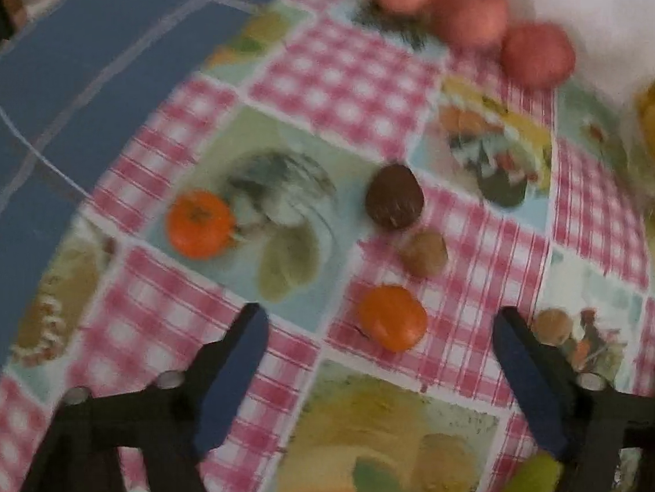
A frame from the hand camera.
Edge to edge, the small brown fruit @ <423, 257> spans 1.1 inches.
The actual distance between the small brown fruit @ <423, 257> and the small orange @ <391, 317> is close to 1.6 inches.
From the look of it, the small orange @ <391, 317> is 6.4 inches from the camera.
